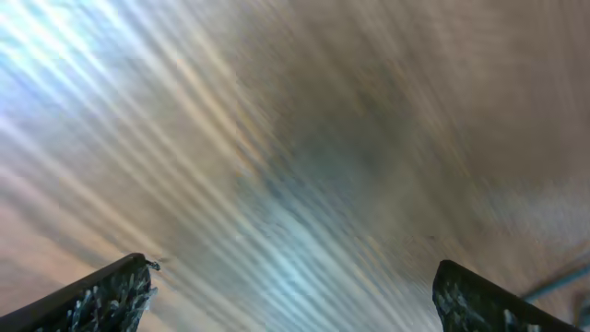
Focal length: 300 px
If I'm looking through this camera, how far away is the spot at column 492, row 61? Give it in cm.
about 10.4 cm
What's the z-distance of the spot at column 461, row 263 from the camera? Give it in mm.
about 163 mm
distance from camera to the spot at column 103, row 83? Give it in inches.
about 4.0 in
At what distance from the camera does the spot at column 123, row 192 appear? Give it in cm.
about 12.6 cm
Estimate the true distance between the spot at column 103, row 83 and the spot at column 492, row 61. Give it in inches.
about 5.3 in
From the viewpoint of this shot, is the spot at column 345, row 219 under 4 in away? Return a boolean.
false
